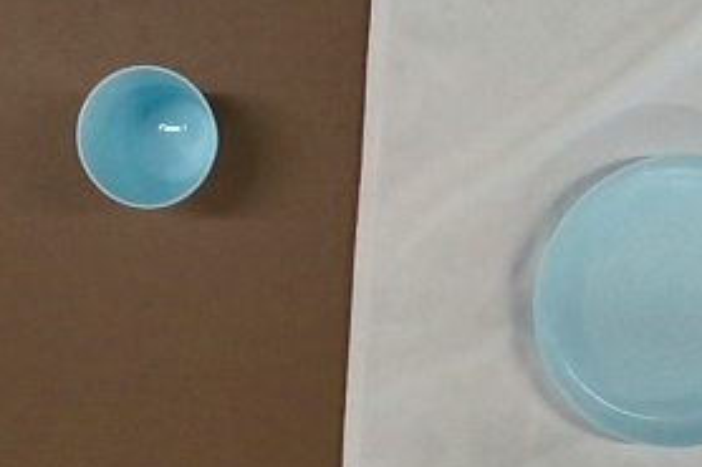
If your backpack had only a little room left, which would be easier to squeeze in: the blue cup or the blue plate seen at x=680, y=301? The blue cup
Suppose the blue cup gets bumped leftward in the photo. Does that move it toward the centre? No
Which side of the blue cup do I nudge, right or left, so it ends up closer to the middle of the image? Left
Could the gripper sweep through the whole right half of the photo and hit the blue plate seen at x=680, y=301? Yes
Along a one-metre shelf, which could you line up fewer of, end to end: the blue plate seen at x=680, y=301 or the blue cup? The blue plate
